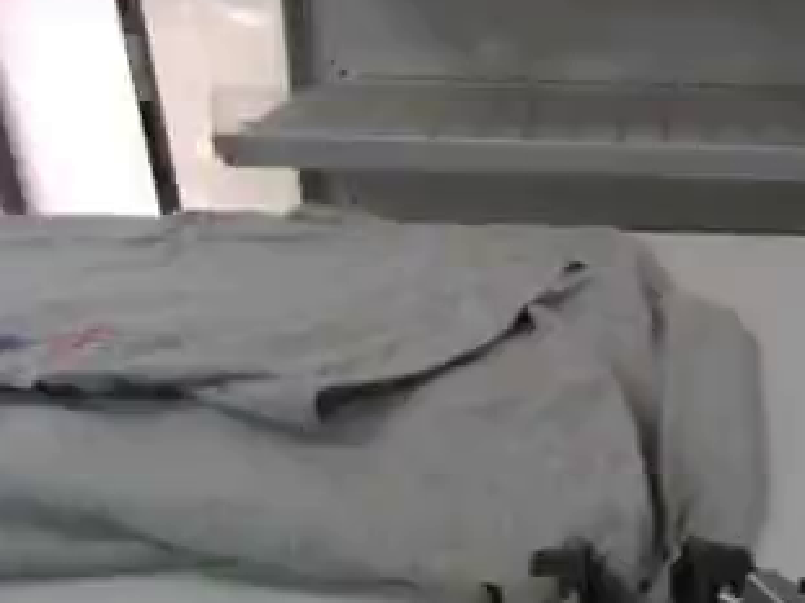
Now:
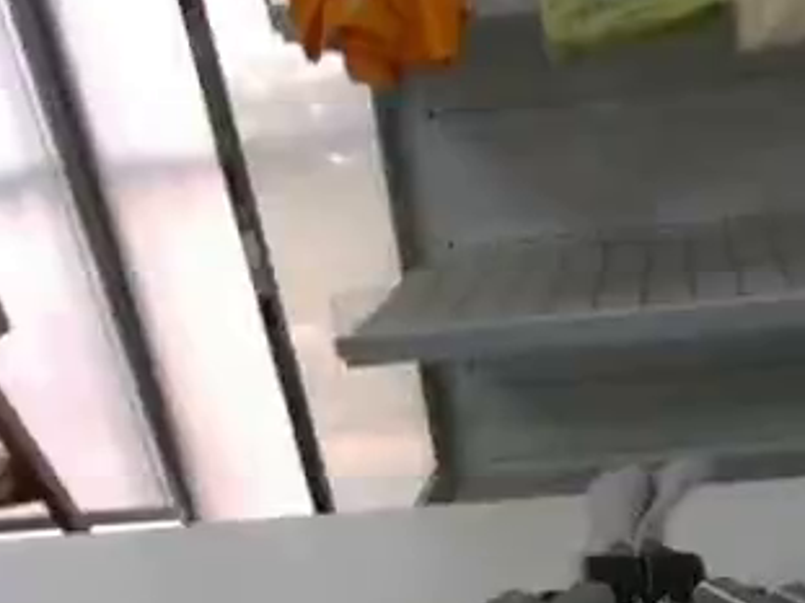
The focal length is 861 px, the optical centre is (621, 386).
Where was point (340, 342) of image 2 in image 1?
[218, 138]
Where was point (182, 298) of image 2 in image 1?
[52, 98]
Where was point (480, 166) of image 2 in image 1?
out of view
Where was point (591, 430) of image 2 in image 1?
hidden
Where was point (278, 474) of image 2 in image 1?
hidden
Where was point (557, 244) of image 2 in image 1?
[451, 83]
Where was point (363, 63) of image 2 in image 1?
out of view
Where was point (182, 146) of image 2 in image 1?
out of view
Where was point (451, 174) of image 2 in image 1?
out of view
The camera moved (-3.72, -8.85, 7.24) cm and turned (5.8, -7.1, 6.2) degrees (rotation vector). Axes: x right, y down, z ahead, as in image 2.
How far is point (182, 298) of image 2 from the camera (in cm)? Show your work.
In image 1: (52, 98)
Lens distortion: too large to triangulate
Depth ≈ 166.9 cm
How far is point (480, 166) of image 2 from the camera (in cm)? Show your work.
In image 1: out of view, so can't triangulate
Depth ≈ 129.1 cm
